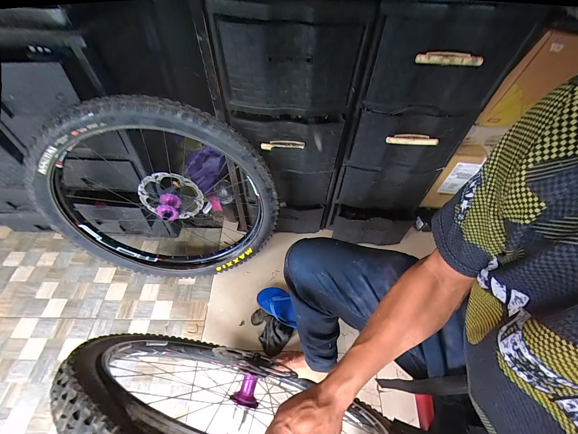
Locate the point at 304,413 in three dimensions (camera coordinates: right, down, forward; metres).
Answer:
(0.019, 0.249, 0.334)

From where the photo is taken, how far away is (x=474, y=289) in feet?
1.106

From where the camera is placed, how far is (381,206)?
3.326 feet

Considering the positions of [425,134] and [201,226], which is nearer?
[425,134]

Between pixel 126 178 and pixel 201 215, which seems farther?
pixel 201 215

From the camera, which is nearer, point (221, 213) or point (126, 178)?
point (126, 178)

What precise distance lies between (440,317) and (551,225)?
0.229 meters

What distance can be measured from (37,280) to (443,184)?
5.237ft

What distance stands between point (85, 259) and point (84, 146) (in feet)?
1.797

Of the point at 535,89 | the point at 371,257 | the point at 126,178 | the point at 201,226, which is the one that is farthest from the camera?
the point at 201,226

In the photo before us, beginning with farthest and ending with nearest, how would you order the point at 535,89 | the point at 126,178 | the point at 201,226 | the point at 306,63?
the point at 201,226
the point at 126,178
the point at 535,89
the point at 306,63

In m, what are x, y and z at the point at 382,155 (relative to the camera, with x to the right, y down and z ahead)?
(0.283, -0.185, 0.797)

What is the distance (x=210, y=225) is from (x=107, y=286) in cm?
45.9

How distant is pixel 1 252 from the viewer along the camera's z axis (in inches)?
43.84

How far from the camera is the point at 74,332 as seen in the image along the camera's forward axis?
93.8 cm

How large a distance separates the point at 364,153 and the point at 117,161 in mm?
783

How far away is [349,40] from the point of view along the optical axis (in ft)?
1.734

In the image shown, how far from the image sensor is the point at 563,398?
20.6 centimetres

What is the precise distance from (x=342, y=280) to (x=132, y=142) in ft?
2.325

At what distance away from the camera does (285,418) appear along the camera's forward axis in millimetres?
338

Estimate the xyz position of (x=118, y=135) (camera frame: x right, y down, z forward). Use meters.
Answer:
(-0.503, -0.241, 0.777)

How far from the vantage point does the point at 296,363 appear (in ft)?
2.536

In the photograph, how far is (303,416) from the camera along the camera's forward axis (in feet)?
1.089
